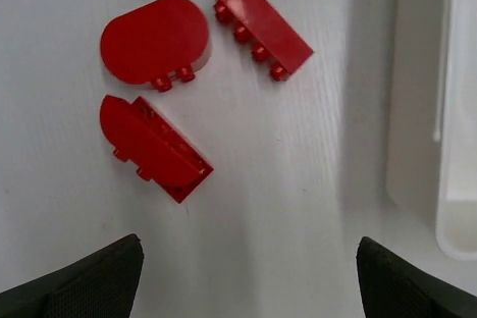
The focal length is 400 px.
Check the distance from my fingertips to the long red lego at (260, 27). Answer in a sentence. I'd put it at 0.140 m.
